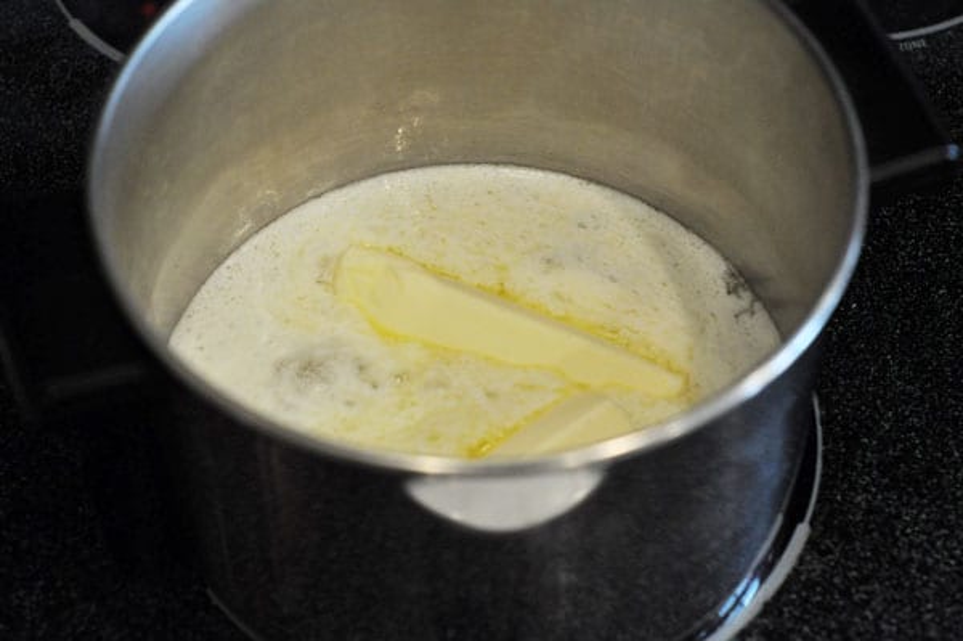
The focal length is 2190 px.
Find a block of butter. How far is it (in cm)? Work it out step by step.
Position in the image: (485, 323)
Opposite edges: (334, 275), (681, 391)
Apparent size = √((681 - 334)² + (391 - 275)²) = 366 px
True size ≈ 10.8 cm
Depth = focal length × true size / apparent size = 2190 × 10.8 / 366 = 64.6 cm
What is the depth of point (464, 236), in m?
0.695
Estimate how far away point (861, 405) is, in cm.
65.0
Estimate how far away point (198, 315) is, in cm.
67.5
